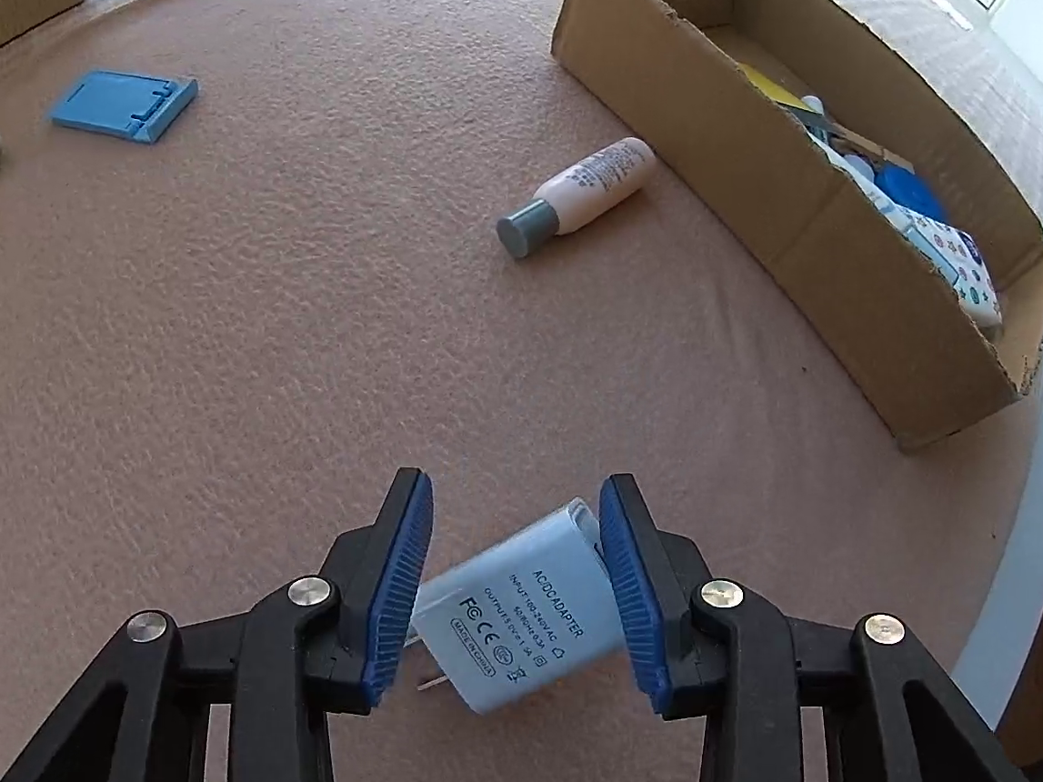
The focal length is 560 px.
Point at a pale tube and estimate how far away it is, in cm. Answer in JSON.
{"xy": [570, 199], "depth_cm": 19.0}
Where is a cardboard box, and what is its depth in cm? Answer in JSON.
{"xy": [651, 31], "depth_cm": 19.4}
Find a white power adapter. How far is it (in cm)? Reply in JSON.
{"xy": [515, 617], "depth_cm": 10.7}
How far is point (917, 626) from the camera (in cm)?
15.4
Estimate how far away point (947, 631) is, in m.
0.154
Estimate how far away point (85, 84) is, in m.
0.191
